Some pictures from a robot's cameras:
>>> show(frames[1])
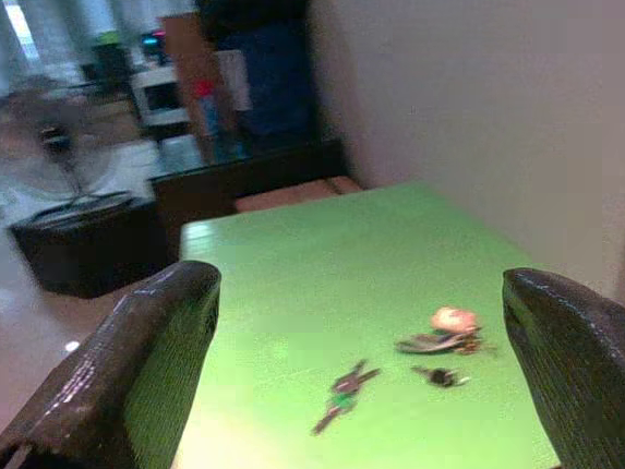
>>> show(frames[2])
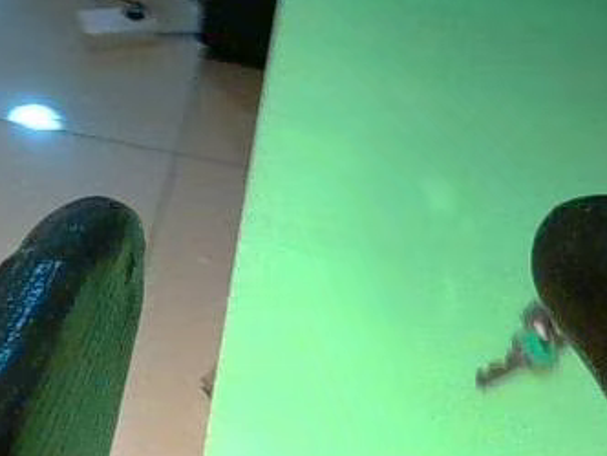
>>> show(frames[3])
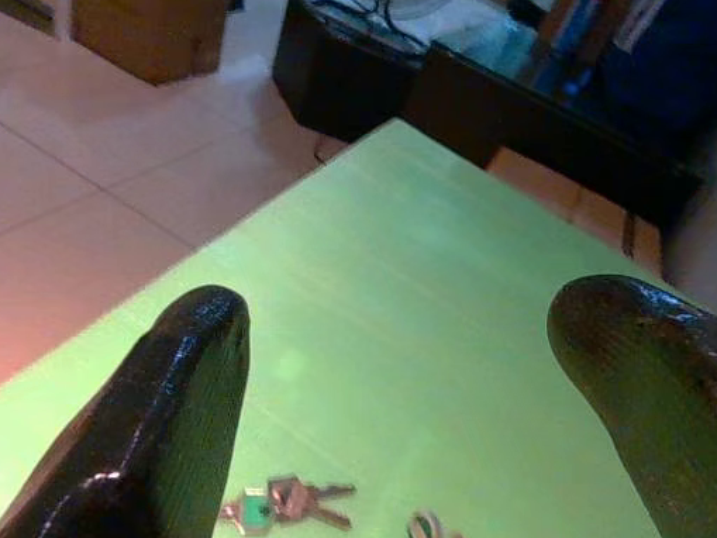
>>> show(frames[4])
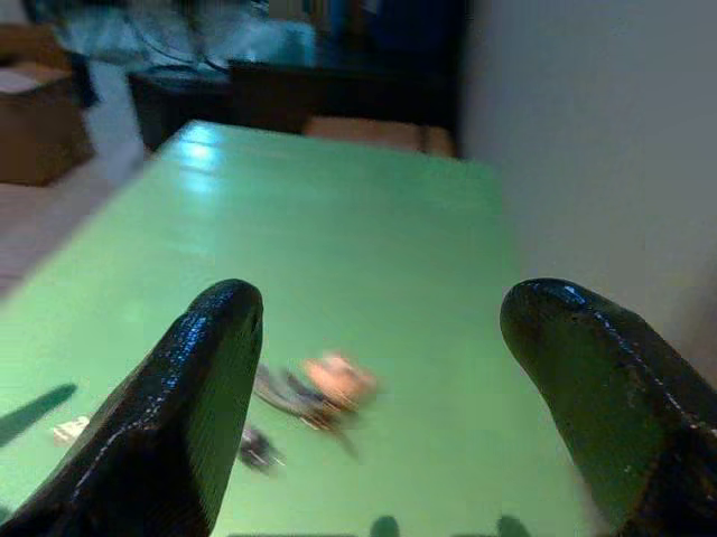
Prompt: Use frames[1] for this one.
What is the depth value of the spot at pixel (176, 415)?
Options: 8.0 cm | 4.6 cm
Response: 8.0 cm

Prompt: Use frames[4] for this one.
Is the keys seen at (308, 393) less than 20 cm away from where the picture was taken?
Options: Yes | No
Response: No

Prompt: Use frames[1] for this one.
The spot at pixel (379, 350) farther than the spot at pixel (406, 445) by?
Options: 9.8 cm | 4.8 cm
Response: 9.8 cm

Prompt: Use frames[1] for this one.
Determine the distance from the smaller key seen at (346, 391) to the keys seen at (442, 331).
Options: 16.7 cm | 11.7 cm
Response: 11.7 cm

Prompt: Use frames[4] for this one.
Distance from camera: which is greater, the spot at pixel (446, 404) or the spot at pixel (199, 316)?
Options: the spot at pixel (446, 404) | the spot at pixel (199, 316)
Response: the spot at pixel (446, 404)

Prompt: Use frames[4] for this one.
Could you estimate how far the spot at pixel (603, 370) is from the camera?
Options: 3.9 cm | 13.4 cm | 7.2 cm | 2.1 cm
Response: 7.2 cm

